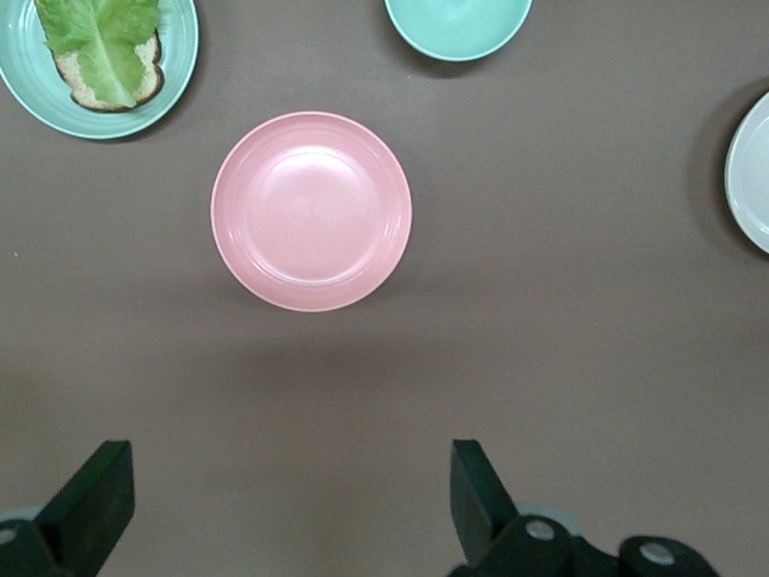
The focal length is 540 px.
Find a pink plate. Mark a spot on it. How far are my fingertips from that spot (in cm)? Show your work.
Where the fingertips would meet: at (293, 452), depth ≈ 16.4 cm
Pink plate: at (312, 211), depth ≈ 55.5 cm
Ahead = object depth − fingertip depth = 55.5 − 16.4 = 39.1 cm
Right of the fingertips ≈ -0.5 cm
Down from the fingertips ≈ -10.1 cm
Distance = √(ahead² + right² + down²) = √(39.1² + (-0.5)² + (-10.1)²) = 40.4 cm
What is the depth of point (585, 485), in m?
0.595
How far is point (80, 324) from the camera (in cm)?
57.6
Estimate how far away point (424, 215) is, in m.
0.560
